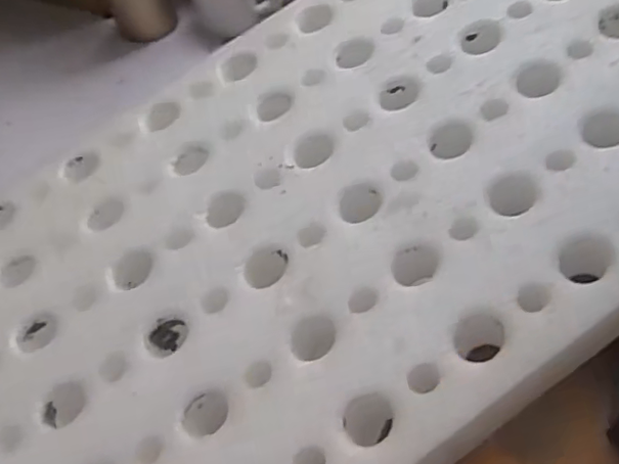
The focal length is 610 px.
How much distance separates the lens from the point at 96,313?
0.407 m

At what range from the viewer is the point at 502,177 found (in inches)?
13.66

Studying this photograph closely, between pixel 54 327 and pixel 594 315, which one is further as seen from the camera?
pixel 54 327

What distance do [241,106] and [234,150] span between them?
0.140ft

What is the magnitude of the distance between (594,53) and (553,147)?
0.082m

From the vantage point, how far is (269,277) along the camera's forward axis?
368mm

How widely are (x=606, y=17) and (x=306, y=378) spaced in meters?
0.308

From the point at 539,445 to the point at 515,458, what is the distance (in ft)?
0.224

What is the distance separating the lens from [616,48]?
37.7cm

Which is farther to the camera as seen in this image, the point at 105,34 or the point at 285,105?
the point at 105,34

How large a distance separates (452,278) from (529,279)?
41 mm

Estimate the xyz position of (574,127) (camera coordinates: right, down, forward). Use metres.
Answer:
(0.157, -0.061, 0.350)

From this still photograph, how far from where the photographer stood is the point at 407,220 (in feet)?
1.160

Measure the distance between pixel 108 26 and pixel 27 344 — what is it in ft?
2.178

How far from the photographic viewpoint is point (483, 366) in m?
0.281

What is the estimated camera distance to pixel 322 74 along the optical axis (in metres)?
0.463

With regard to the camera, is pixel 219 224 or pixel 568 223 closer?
pixel 568 223

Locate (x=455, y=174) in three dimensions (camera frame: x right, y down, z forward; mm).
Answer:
(89, -33, 361)

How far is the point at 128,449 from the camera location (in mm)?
335

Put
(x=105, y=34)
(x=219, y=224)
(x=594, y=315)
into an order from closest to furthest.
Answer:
(x=594, y=315)
(x=219, y=224)
(x=105, y=34)

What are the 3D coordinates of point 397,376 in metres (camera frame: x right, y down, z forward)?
(0.045, 0.073, 0.295)

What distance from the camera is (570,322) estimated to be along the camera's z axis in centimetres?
27.8

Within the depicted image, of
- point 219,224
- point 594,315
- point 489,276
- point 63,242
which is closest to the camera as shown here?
point 594,315
